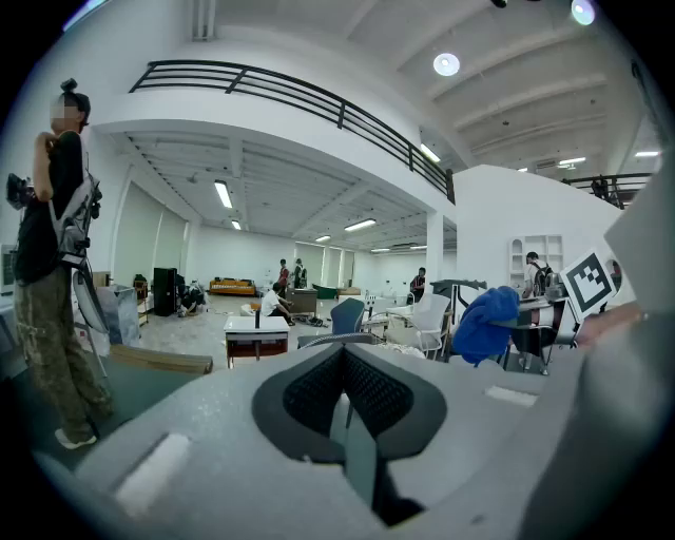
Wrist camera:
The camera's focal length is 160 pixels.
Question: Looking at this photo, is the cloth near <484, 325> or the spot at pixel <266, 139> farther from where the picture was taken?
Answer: The spot at pixel <266, 139>.

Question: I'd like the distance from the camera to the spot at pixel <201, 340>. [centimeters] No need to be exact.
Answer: 209 cm.

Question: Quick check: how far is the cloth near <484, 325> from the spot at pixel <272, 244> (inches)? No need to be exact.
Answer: 237 in.

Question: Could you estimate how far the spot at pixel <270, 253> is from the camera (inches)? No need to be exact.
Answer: 216 in.

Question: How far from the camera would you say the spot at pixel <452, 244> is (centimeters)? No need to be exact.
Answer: 495 cm.

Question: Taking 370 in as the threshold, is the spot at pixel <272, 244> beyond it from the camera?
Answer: No.

